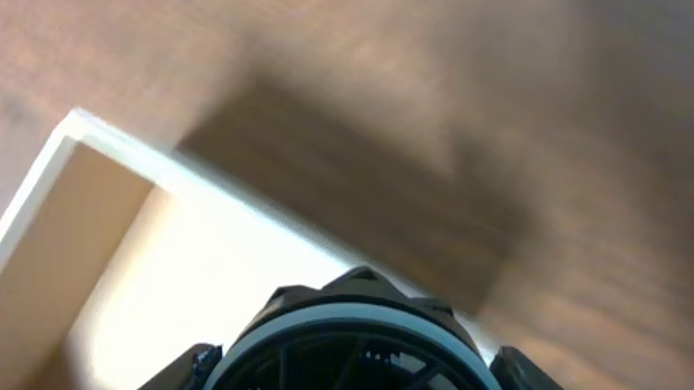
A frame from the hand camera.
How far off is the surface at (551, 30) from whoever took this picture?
~268 millimeters
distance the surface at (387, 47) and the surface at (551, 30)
~88 millimeters
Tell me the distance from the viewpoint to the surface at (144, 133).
~264 millimeters
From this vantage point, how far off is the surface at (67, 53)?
~264 millimeters
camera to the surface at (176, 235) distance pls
~261 millimeters
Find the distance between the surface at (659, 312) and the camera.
~265 millimeters
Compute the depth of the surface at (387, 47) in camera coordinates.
~267 millimeters
